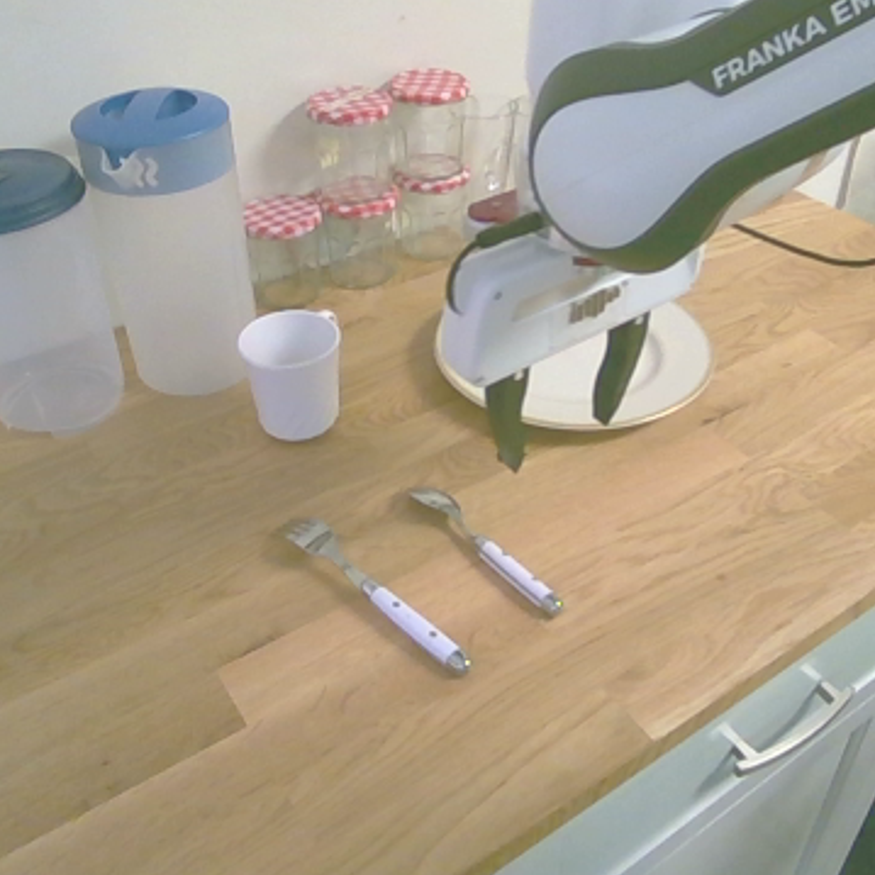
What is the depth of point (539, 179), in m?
0.435
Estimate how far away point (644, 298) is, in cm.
64.0
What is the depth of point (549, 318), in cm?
59.2
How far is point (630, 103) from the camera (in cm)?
39.0
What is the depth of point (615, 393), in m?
0.695
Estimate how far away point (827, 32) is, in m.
0.335
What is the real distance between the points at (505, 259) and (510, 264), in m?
0.006
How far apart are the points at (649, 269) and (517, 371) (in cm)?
18.9
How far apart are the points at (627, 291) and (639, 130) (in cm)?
24.2
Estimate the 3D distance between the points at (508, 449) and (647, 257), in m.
0.273
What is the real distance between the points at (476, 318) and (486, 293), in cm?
1.6
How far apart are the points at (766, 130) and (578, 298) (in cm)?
24.3
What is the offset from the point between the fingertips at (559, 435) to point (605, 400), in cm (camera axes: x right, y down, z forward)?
3.5, -2.5, 0.7
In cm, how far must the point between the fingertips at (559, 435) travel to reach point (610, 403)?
4.5
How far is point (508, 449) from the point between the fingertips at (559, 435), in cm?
4.9
